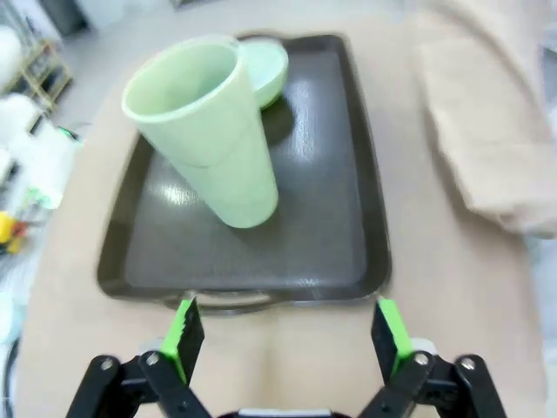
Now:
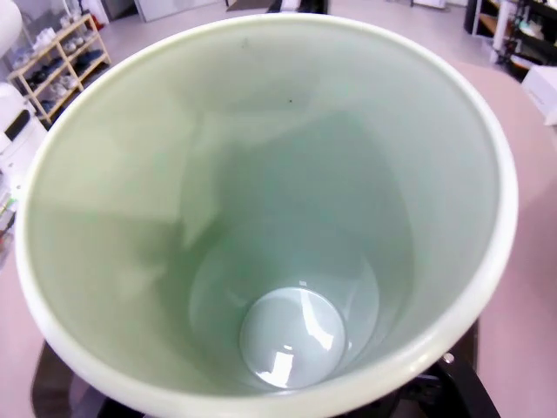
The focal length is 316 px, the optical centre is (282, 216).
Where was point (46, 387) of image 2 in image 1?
[109, 268]
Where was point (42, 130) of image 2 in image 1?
[53, 128]
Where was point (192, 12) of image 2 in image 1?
[143, 15]
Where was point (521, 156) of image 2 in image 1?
[411, 66]
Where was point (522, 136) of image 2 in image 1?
[413, 53]
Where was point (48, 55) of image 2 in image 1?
[14, 82]
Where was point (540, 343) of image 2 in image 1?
[435, 167]
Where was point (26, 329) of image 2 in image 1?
[83, 249]
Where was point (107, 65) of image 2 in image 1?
[73, 80]
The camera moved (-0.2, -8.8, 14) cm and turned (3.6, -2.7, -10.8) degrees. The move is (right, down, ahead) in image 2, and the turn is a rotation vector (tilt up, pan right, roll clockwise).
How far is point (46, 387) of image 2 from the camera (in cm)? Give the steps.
Match in image 1: (109, 268)
Lens distortion: too large to triangulate
Depth by eye ≈ 16.2 cm
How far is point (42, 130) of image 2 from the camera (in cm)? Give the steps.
Match in image 1: (53, 128)
Lens distortion: too large to triangulate
Depth by eye ≈ 42.2 cm
